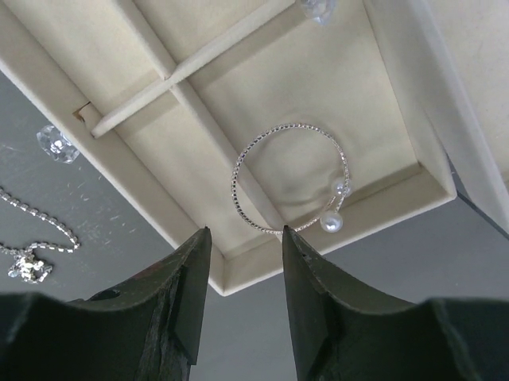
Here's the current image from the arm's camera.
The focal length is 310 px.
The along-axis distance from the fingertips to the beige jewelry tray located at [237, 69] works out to 5.2 centimeters.
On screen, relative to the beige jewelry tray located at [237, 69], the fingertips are lower.
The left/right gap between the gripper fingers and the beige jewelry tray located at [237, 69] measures 0.4 centimeters left.
